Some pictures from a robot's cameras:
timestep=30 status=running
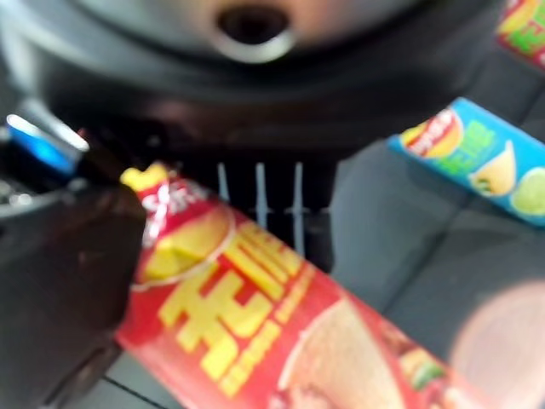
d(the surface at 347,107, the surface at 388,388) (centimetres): 7.9
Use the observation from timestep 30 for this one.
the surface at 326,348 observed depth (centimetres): 7.7
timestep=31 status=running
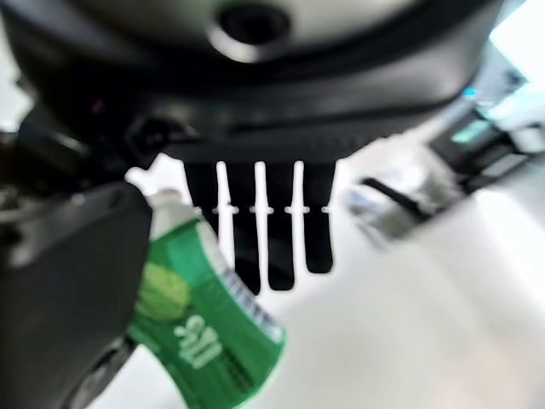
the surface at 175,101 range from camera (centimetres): 4.9
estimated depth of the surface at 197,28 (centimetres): 4.1
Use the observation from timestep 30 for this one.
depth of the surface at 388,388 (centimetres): 7.5
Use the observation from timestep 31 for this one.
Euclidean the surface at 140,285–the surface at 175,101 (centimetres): 4.9
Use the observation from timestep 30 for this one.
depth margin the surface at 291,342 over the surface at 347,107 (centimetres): 2.3
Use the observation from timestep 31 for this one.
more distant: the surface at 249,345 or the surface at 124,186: surface at 249,345
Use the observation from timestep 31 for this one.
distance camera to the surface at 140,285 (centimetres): 7.0
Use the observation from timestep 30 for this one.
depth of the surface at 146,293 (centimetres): 7.7
